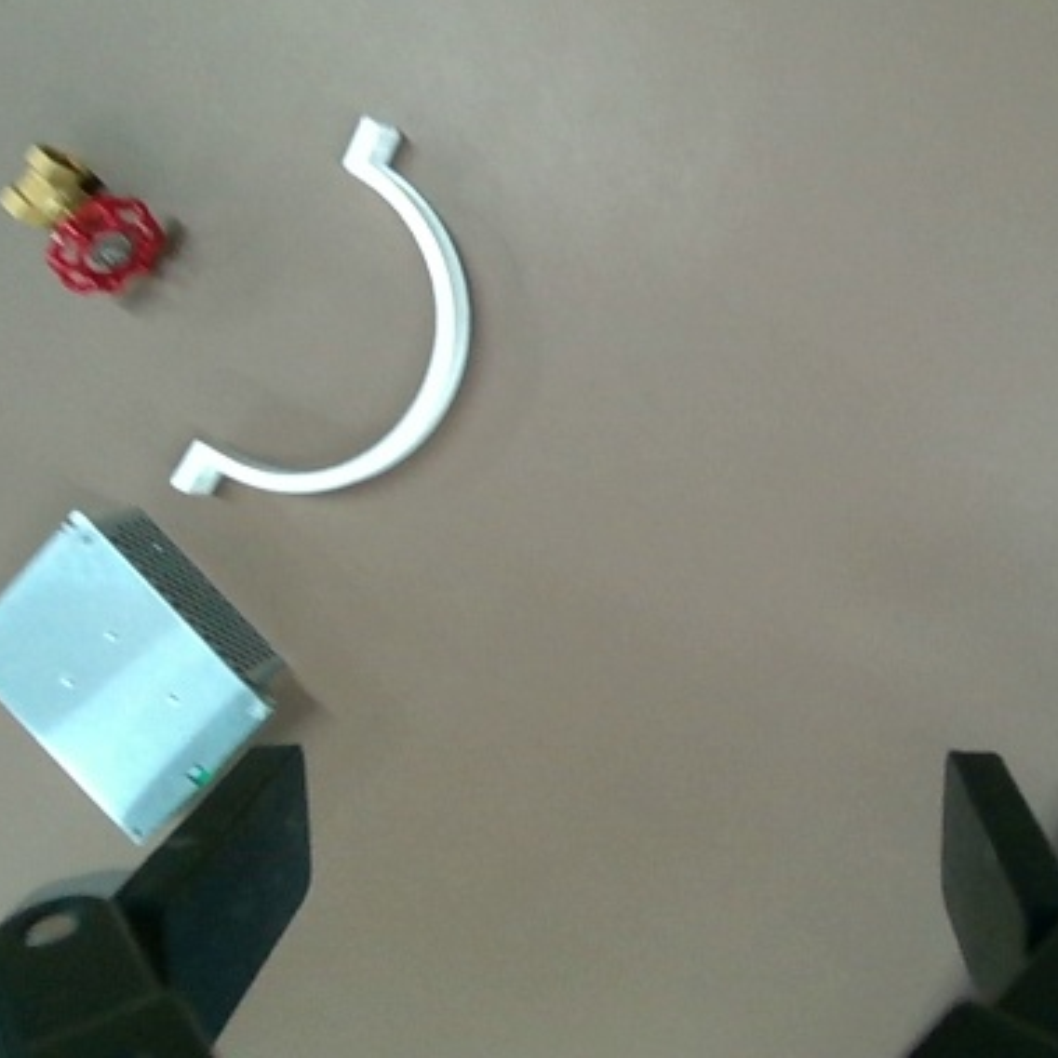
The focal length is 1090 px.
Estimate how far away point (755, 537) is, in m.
0.506
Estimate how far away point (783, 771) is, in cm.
51.1
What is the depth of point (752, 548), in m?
0.507
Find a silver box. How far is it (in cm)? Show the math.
Pixel: (110, 665)
Edge pixels: (43, 746), (211, 587)
Size in pixels = √((211 - 43)² + (746 - 587)²) = 231 px
Physical size ≈ 10.5 cm
Depth = focal length × physical size / size in pixels = 1090 × 10.5 / 231 = 49.5 cm
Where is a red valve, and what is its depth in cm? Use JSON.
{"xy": [93, 238], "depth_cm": 48.9}
